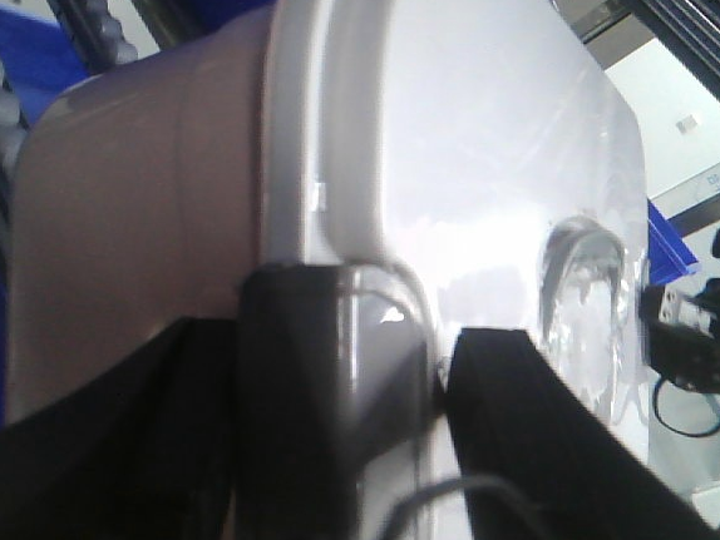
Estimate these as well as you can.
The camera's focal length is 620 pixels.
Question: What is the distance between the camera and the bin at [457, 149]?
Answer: 12.9 cm

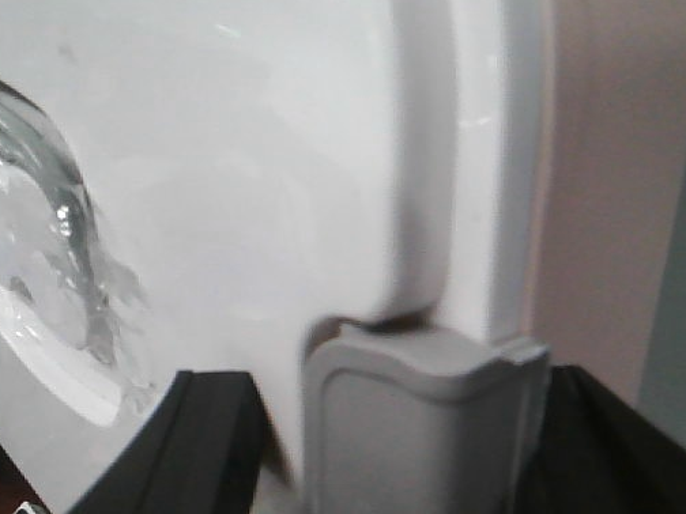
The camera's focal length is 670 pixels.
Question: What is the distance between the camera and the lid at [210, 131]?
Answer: 10.2 cm

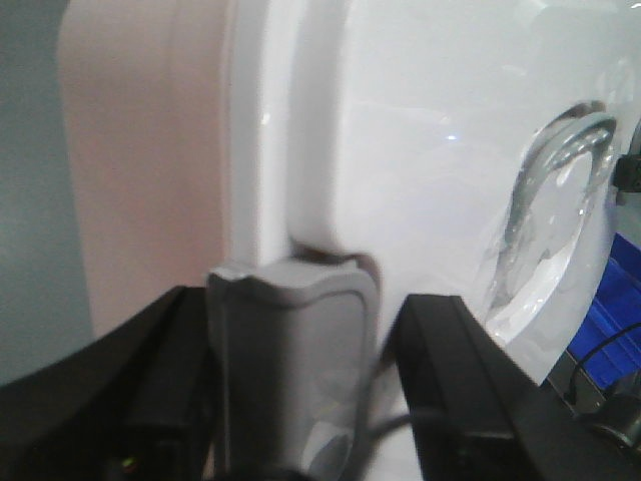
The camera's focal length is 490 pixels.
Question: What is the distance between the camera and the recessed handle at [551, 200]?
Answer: 19.4 cm

